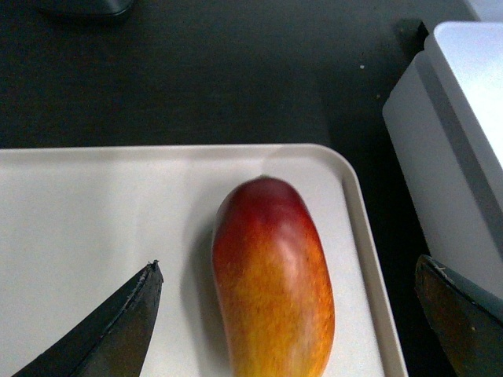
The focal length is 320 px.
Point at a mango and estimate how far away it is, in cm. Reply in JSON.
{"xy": [273, 286], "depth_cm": 14.0}
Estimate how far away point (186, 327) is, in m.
0.182
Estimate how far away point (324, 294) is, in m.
0.148
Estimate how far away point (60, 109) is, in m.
0.255
